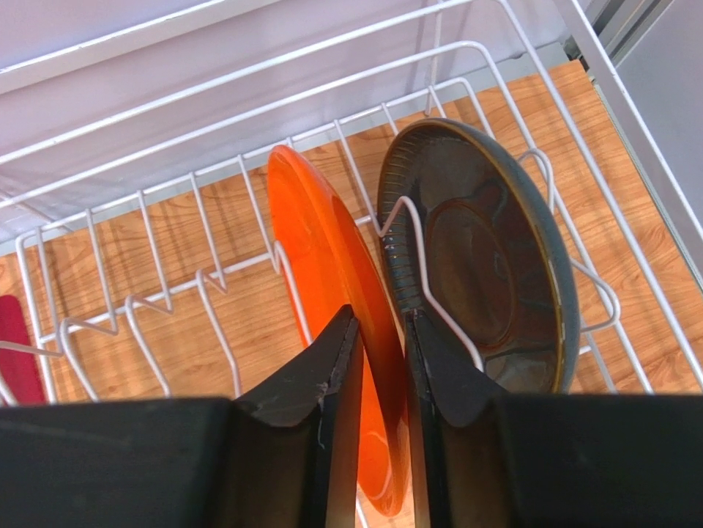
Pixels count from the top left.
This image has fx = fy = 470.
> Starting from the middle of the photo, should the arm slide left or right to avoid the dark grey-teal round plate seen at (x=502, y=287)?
left
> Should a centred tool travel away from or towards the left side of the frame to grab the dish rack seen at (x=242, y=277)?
towards
